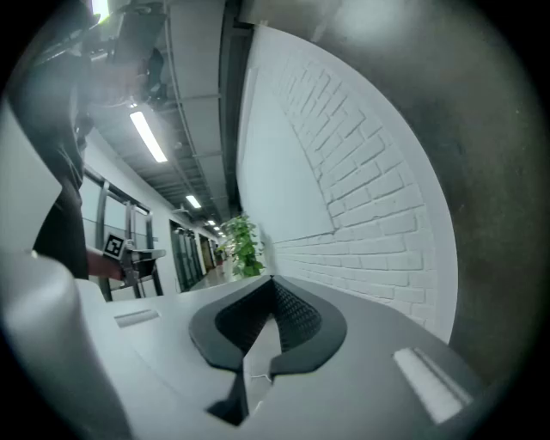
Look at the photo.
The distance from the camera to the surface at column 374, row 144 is 28.6cm.
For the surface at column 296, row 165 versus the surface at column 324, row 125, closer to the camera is the surface at column 324, row 125.
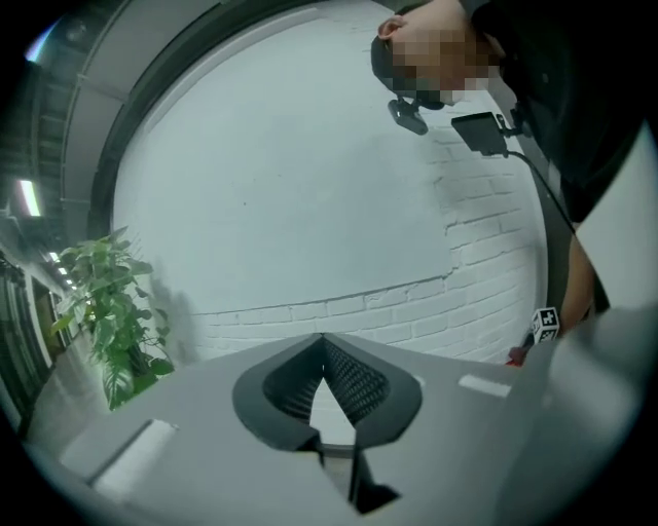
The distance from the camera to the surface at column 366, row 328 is 44.8cm.
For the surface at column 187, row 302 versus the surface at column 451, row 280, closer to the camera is the surface at column 451, row 280.
